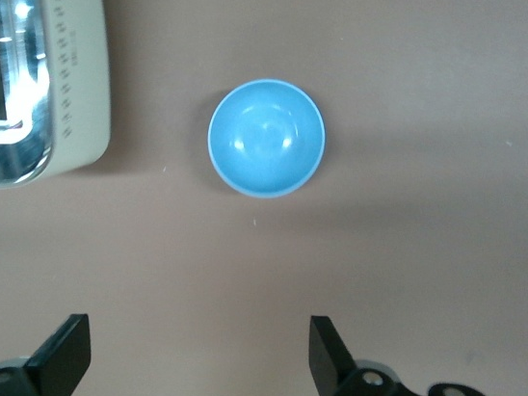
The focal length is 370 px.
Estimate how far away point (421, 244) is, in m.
0.508
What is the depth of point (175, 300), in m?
0.538
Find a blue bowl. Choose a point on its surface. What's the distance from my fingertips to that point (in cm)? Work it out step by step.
Where the fingertips would meet: pixel (199, 338), depth ≈ 16.4 cm
Blue bowl: pixel (265, 140), depth ≈ 47.1 cm
Ahead = object depth - fingertip depth = 47.1 - 16.4 = 30.7 cm
Right of the fingertips ≈ 6.4 cm
Down from the fingertips ≈ -13.4 cm
Distance = √(ahead² + right² + down²) = √(30.7² + 6.4² + (-13.4)²) = 34.1 cm
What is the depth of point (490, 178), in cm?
48.7
